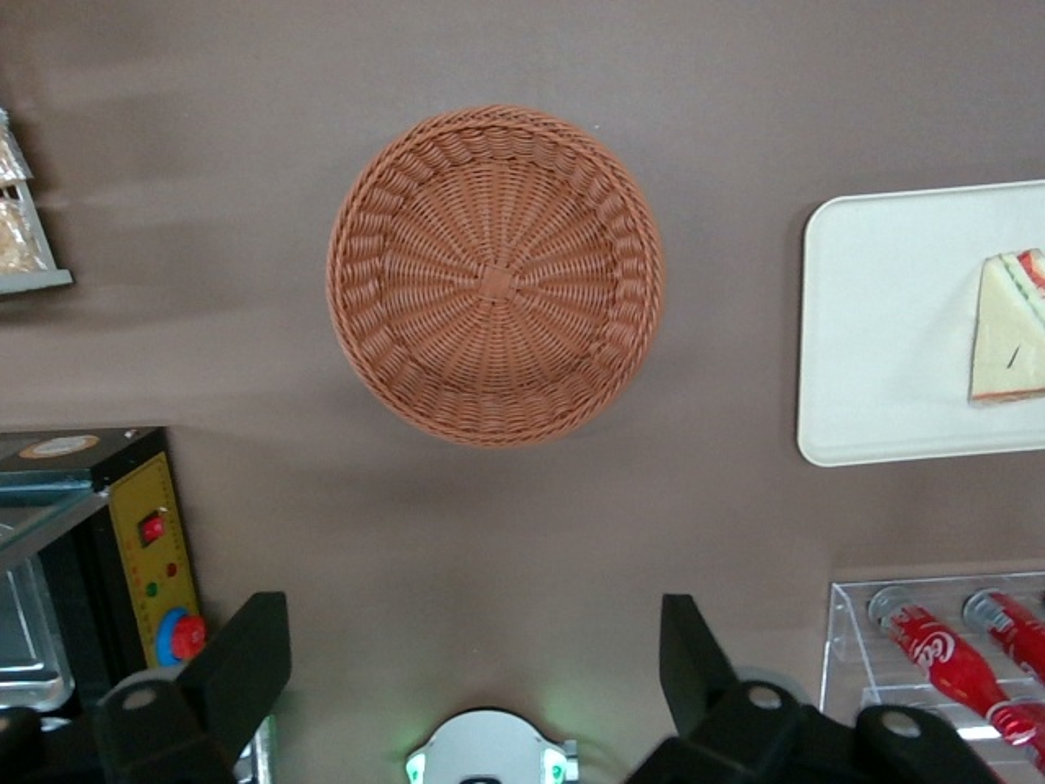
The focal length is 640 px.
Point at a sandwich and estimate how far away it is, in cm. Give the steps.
Position in the image: (1009, 330)
Edges: (1006, 253), (1006, 400)
Size in the image = 400 - 253 = 147 px
Real size ~ 14.0 cm
Distance from the camera = focal length * real size / size in the image = 640 * 14.0 / 147 = 61.0 cm
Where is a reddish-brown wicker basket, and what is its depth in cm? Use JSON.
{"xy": [495, 273], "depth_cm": 58.9}
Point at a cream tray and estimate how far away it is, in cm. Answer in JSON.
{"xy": [882, 327], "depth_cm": 61.8}
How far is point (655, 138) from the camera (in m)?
0.571
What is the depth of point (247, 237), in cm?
59.2
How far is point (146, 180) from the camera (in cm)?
57.7
